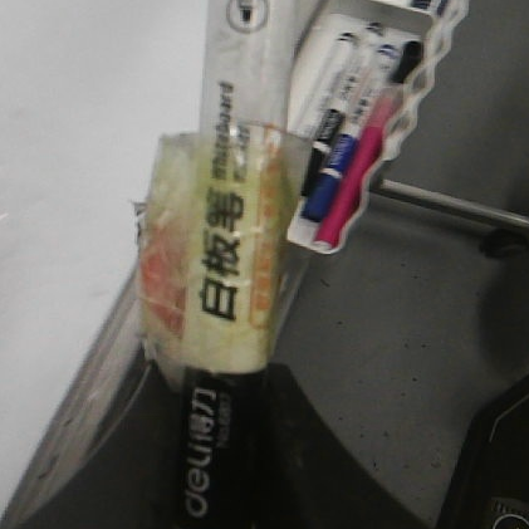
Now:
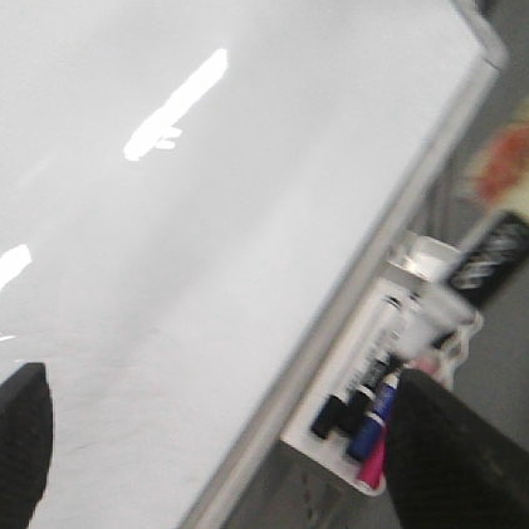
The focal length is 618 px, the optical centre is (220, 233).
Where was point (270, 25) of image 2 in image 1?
out of view
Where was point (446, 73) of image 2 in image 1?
out of view
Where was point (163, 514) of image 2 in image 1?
[78, 336]
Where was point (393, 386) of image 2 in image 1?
[351, 134]
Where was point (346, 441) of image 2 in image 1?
[302, 205]
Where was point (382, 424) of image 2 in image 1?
[339, 177]
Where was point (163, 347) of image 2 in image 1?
[27, 135]
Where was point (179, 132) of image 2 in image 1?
out of view
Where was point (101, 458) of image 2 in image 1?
out of view
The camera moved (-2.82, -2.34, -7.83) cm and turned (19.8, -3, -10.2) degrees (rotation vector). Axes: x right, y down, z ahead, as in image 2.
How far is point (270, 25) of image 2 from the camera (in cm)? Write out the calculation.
Same point in image 1: out of view, so can't triangulate
Estimated depth ≈ 36.6 cm
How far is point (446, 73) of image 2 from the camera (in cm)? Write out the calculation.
Same point in image 1: out of view, so can't triangulate
Estimated depth ≈ 44.4 cm
